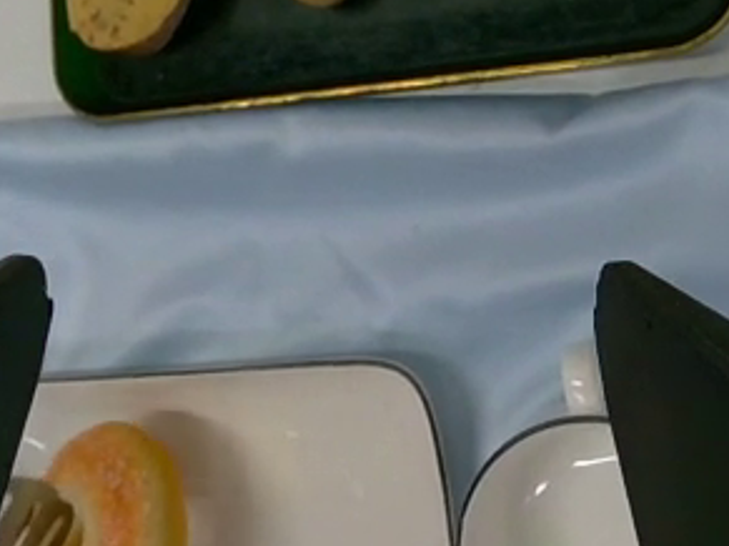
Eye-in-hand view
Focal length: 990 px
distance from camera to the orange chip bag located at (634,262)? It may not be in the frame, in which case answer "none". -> none
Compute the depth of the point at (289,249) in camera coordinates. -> Approx. 43.3 centimetres
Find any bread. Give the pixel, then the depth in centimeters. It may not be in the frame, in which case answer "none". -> (106,542), 41.5 centimetres
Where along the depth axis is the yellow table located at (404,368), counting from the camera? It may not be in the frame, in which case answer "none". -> none
